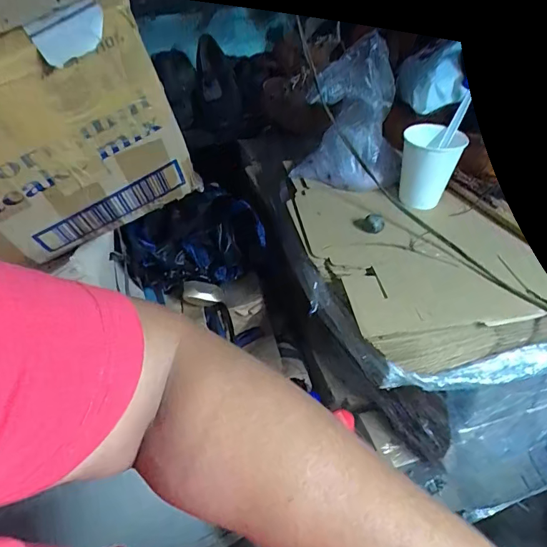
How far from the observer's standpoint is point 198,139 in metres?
0.821

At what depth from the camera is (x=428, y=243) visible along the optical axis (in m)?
0.498

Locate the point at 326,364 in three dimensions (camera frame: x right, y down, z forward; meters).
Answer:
(0.085, 0.144, 0.687)

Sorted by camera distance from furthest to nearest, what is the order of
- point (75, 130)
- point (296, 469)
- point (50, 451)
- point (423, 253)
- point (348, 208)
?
point (348, 208) → point (423, 253) → point (75, 130) → point (296, 469) → point (50, 451)

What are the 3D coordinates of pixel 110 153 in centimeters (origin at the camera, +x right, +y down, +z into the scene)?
(-14.9, -10.9, 39.6)

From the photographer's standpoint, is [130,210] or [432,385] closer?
[432,385]

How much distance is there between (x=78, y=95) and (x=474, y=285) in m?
0.409

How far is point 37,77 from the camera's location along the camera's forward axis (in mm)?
319

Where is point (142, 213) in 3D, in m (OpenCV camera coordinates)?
(-0.145, -0.067, 0.482)

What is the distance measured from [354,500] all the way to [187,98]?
31.78 inches

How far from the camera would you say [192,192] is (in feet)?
1.648

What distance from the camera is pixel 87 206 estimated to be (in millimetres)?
429

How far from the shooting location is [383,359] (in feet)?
1.356

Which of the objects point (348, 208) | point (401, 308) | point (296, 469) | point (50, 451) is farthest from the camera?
point (348, 208)

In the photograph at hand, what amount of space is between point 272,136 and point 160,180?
0.396 m

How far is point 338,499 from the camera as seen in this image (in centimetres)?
19.5

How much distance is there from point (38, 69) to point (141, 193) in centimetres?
16.0

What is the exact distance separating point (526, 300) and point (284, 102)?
51.6 centimetres

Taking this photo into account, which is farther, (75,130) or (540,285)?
(540,285)

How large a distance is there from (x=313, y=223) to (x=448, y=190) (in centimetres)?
19.6

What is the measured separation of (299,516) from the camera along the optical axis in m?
0.193

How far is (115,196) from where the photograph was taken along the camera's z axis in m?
0.438

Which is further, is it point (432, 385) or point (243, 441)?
point (432, 385)
